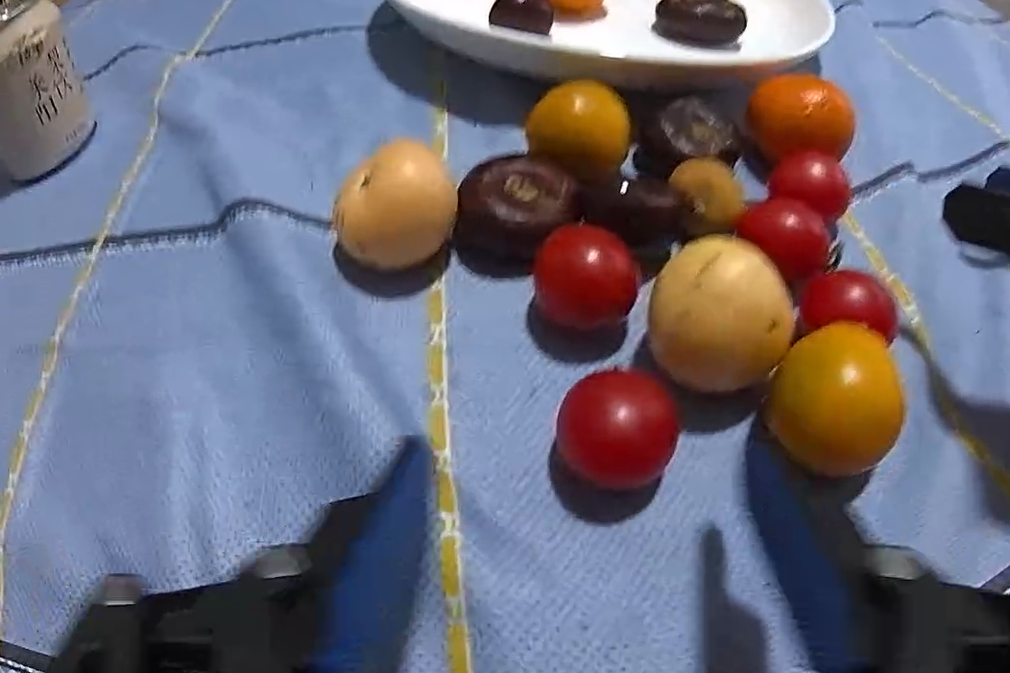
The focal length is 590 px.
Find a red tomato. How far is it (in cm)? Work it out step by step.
Position in the image: (617, 422)
Edges: (556, 429), (679, 429)
Span in the image = 679 - 556 = 123 px
True span ≈ 2.9 cm
Distance from the camera = focal length · true span / span in the image = 590 · 2.9 / 123 = 13.9 cm
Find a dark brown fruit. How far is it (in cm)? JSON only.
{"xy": [521, 197], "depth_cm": 18.5}
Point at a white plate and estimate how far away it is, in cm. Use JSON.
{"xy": [564, 59], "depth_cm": 21.7}
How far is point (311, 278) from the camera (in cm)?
17.3
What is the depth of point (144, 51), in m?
0.267
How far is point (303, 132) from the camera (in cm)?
22.8
